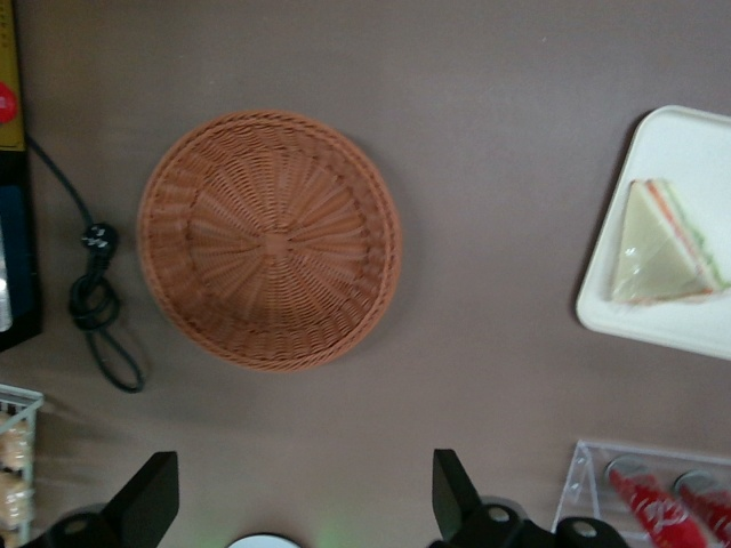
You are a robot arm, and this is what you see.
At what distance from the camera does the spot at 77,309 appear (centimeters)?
55.1 centimeters

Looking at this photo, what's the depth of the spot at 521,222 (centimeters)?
52.6 centimeters

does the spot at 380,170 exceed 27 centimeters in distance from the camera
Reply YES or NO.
YES

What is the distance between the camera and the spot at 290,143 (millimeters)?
484 millimeters

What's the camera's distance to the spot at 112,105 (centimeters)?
51.1 centimeters

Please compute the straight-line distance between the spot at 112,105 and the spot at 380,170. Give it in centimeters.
32.1 centimeters

